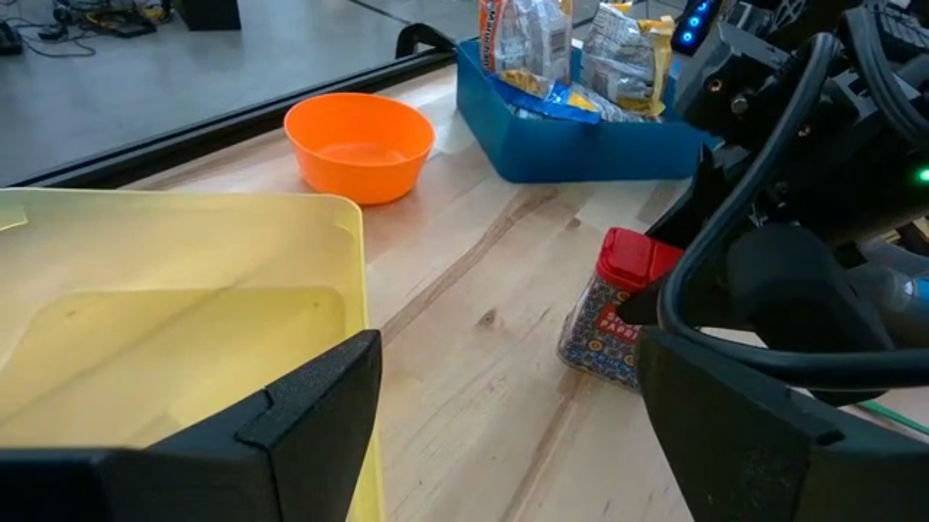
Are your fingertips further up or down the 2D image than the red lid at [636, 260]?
Down.
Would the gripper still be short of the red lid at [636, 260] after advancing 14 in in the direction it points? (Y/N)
N.
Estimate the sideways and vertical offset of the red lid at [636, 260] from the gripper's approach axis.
Right 3.2 in and down 1.1 in.
